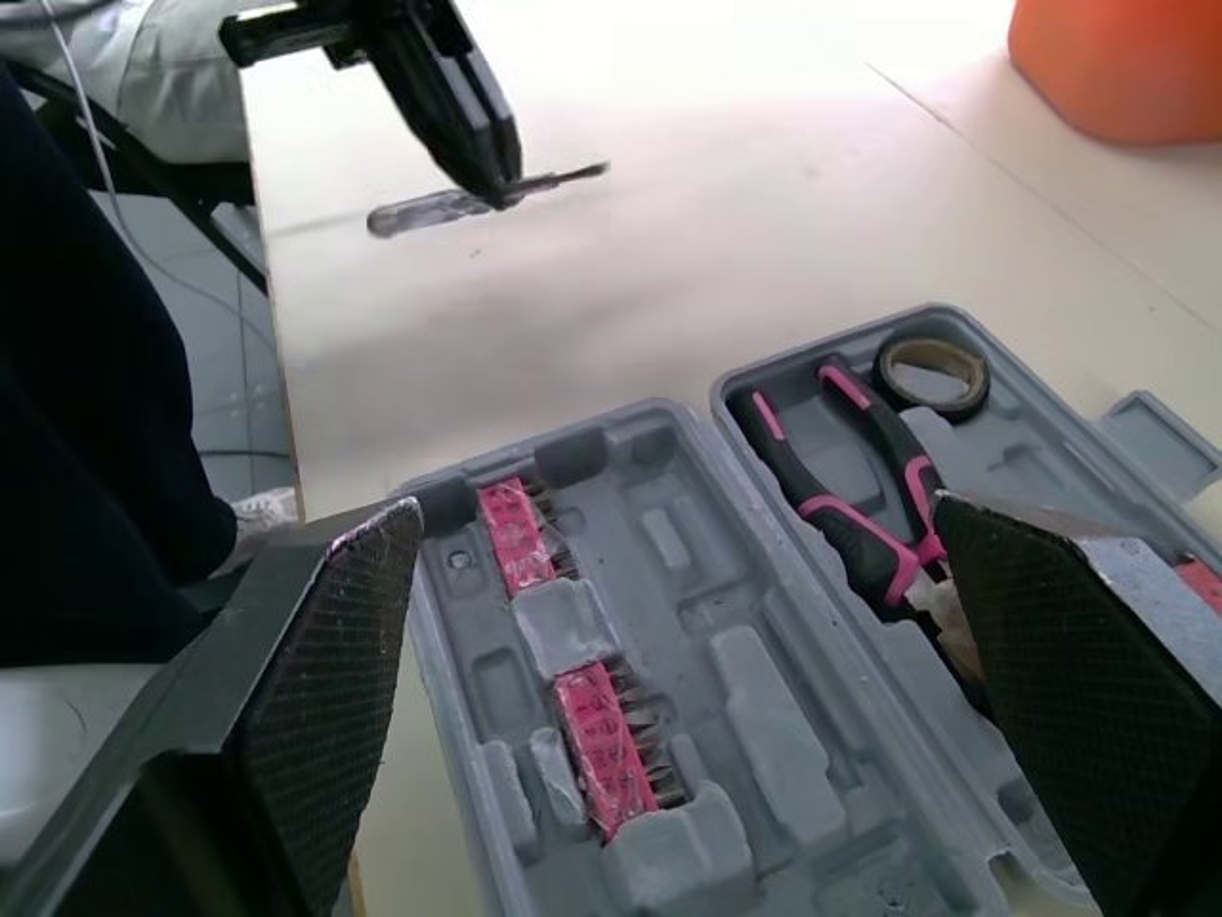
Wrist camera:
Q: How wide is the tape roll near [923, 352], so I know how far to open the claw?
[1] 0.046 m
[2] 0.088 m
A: 1
